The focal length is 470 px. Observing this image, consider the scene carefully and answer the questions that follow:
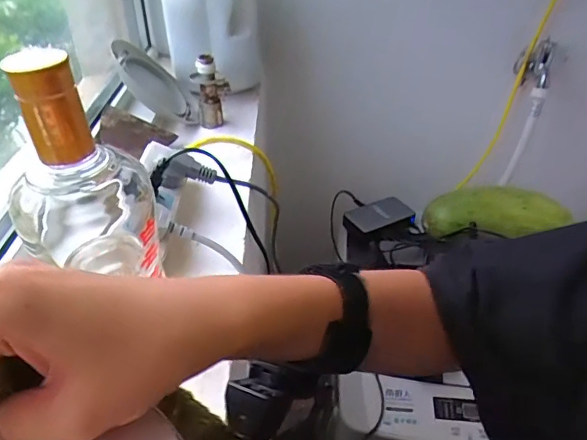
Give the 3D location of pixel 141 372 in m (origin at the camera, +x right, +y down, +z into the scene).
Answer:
(-0.056, 0.056, 0.172)

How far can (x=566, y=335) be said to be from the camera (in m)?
0.265

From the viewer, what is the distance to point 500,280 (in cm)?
28.9

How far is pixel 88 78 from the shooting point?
2.559 feet

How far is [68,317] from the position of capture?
16.1cm

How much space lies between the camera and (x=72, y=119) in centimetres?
26.0

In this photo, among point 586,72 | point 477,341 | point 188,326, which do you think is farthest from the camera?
point 586,72

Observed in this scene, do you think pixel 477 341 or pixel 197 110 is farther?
pixel 197 110

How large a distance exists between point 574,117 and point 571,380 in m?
0.675

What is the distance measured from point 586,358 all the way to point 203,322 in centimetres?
21.5

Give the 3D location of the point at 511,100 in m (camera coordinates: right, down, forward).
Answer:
(0.385, -0.210, 0.822)

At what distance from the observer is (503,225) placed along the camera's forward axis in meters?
0.781

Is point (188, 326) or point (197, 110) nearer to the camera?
point (188, 326)

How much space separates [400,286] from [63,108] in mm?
225

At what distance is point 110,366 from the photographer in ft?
0.547

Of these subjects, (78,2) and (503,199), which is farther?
(503,199)

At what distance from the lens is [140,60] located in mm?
632

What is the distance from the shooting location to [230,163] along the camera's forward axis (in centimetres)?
57.9

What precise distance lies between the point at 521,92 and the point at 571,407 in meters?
0.675

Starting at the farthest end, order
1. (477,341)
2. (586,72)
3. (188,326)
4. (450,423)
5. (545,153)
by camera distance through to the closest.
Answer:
(545,153) > (586,72) > (450,423) > (477,341) > (188,326)

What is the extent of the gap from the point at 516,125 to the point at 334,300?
27.95 inches

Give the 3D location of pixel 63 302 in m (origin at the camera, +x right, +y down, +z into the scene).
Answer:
(-0.080, 0.029, 0.161)

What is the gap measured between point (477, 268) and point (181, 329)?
20.5 centimetres
